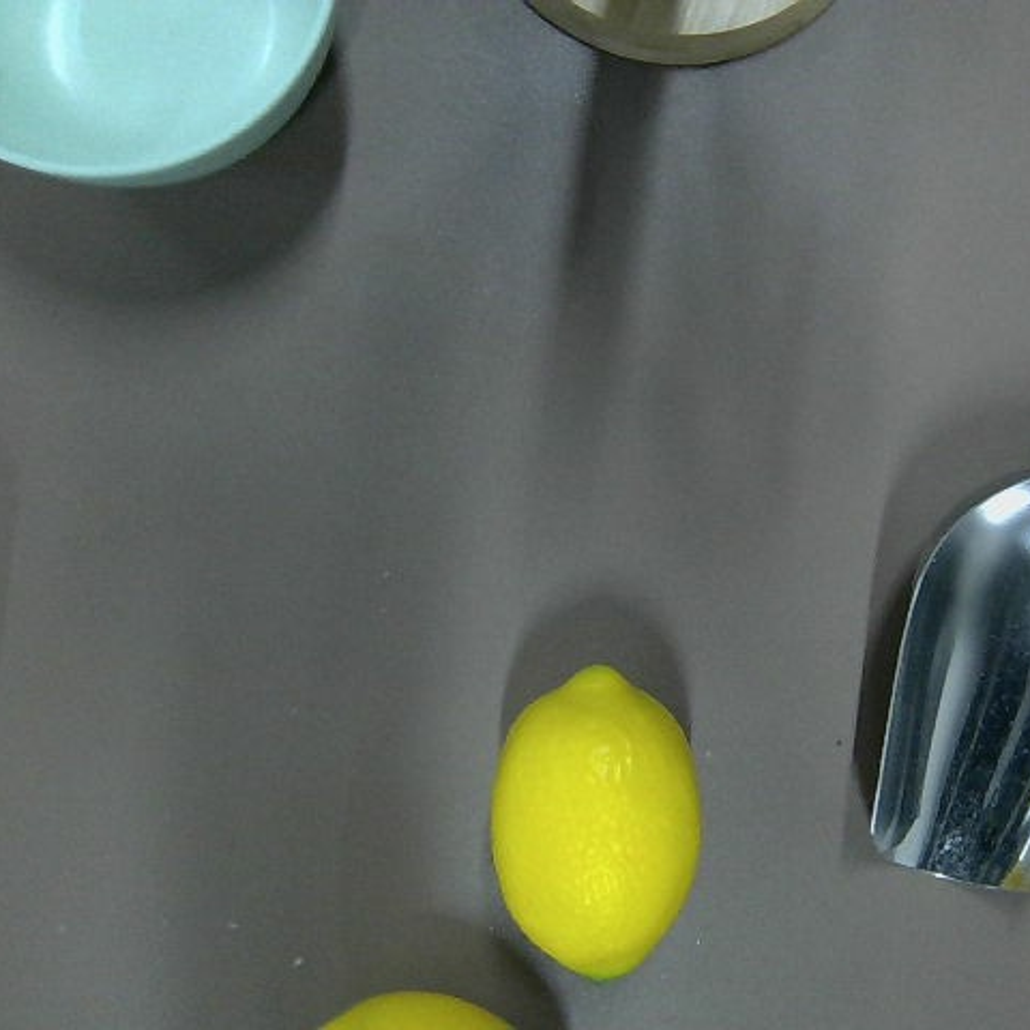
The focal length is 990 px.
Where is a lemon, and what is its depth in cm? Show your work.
Location: (597, 795)
Edge pixels: (596, 666), (596, 979)
Span in pixels = 979 − 666 = 313 px
Actual span ≈ 9.0 cm
Distance = focal length × actual span / span in pixels = 990 × 9.0 / 313 = 28.5 cm
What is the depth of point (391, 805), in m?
0.335
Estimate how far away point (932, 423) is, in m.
0.350
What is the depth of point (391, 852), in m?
0.335
